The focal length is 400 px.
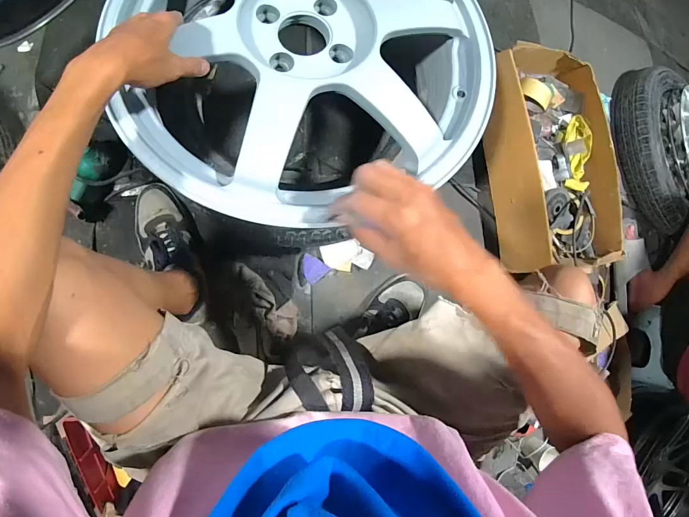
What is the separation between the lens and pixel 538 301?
1.415 feet

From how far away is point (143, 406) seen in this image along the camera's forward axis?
295mm

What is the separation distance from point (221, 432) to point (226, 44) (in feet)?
1.290

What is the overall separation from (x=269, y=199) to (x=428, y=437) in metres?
0.282

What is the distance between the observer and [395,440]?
10.14 inches

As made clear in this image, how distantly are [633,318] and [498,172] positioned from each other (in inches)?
23.21

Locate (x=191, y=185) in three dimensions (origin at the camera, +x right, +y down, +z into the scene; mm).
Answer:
(-148, -74, 363)

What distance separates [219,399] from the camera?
0.369 m

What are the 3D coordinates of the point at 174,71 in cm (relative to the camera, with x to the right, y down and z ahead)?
(-14.6, -17.2, 30.2)

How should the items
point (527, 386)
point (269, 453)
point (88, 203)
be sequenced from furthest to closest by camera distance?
point (88, 203)
point (527, 386)
point (269, 453)

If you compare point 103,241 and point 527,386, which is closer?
point 527,386

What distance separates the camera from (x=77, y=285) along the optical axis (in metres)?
0.247

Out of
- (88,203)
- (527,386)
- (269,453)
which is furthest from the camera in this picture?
(88,203)

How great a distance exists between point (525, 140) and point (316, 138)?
414mm

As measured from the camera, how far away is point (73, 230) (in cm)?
62.9

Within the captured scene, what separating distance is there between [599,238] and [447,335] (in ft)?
1.930

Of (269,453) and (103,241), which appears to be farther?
(103,241)

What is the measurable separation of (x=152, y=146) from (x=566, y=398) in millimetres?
469

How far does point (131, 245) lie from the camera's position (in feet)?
2.241

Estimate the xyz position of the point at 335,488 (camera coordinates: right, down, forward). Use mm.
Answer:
(-3, 147, 224)

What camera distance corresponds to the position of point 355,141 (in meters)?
0.783

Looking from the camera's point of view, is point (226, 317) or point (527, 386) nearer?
point (527, 386)

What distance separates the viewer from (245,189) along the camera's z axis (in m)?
0.383
